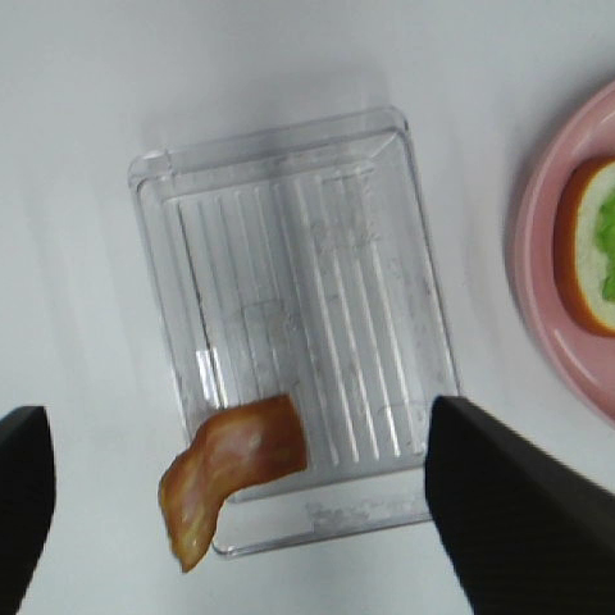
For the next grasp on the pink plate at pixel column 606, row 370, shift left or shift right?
Right.
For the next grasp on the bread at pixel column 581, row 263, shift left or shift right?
Right.
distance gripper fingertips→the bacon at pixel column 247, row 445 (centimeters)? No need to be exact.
~23 centimeters.
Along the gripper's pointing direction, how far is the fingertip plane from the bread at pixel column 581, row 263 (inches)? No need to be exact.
~8 inches.
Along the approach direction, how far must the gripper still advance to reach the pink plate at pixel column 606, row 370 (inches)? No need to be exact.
~8 inches.
